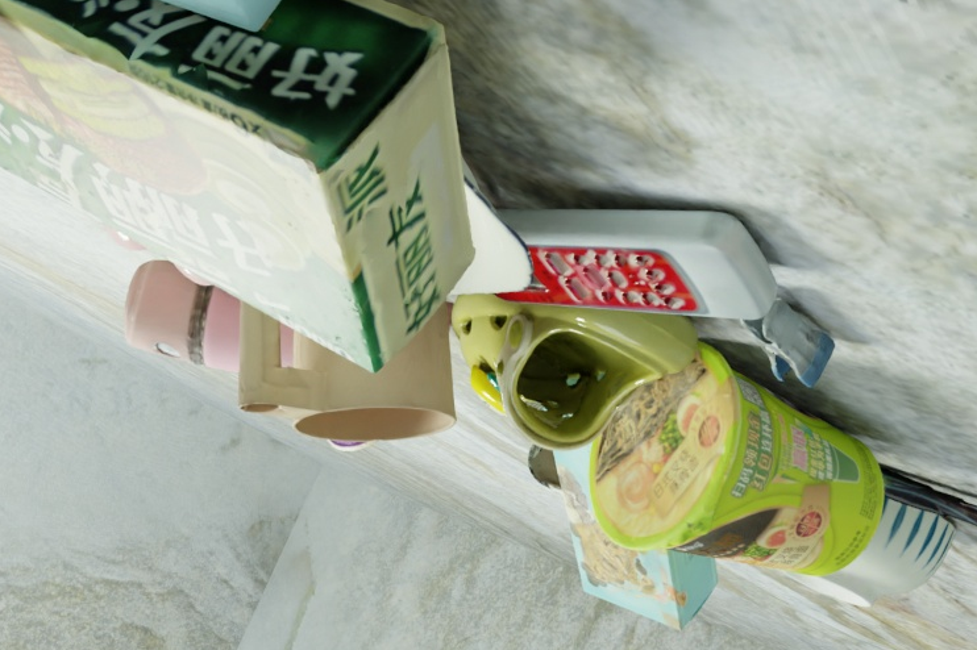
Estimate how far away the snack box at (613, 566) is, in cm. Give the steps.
Opposite edges: (552, 452), (704, 603)
Physical span across the line of sight ≈ 13.4 cm
Apparent span = √((704 - 552)² + (603 - 452)²) = 214 px
Focal length ≈ 1210 px
Distance from the camera = focal length · physical span / apparent span = 1210 · 13.4 / 214 = 75.8 cm
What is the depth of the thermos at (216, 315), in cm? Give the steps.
Opposite edges: (126, 298), (295, 346)
Physical span across the line of sight ≈ 11.0 cm
Apparent span = √((295 - 126)² + (346 - 298)²) = 176 px
Distance from the camera = focal length · physical span / apparent span = 1210 · 11.0 / 176 = 75.6 cm
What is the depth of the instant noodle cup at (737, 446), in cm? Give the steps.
Opposite edges: (590, 470), (882, 472)
Physical span across the line of sight ≈ 15.3 cm
Apparent span = √((882 - 590)² + (472 - 470)²) = 292 px
Distance from the camera = focal length · physical span / apparent span = 1210 · 15.3 / 292 = 63.4 cm
